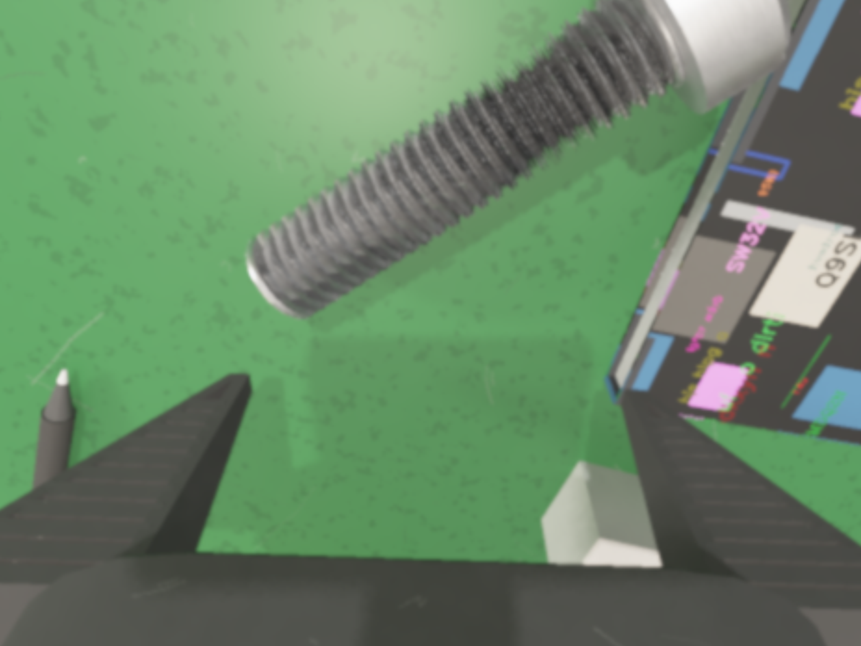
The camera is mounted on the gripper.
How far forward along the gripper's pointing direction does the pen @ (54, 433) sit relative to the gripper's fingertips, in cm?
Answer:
1 cm.
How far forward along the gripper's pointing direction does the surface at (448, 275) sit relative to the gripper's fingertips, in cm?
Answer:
2 cm.
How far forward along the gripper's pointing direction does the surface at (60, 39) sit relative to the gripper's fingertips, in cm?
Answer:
2 cm.
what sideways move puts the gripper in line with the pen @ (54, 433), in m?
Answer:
0.10 m left.
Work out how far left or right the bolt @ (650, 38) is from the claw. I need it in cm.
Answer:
3 cm right.
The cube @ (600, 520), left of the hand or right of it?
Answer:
Right.
